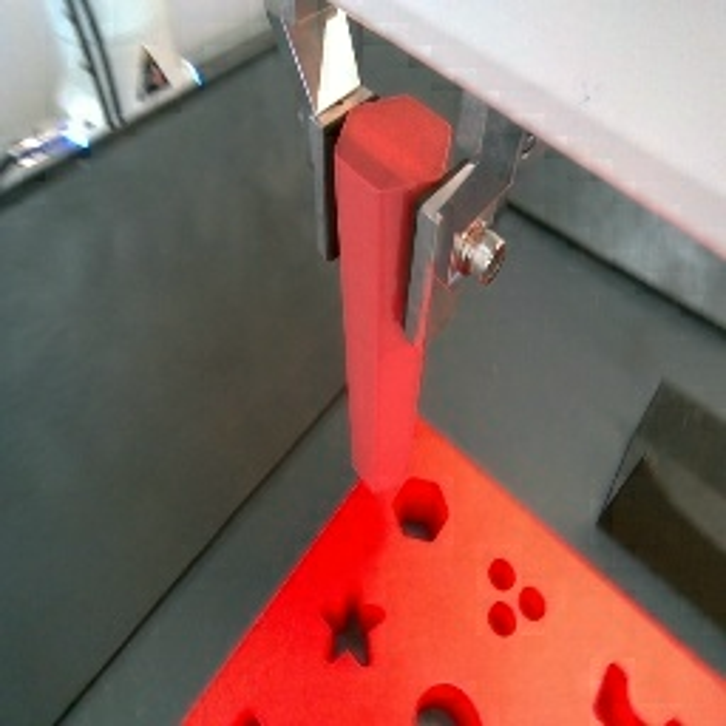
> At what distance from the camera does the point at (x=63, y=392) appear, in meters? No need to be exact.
0.27 meters
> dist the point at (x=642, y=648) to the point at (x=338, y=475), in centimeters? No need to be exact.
21 centimeters
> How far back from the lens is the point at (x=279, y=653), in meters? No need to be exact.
0.25 meters
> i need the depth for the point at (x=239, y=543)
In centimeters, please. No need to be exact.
33 centimeters
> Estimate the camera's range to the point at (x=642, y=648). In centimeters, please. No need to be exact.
25 centimeters
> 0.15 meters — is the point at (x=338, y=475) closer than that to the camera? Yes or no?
no
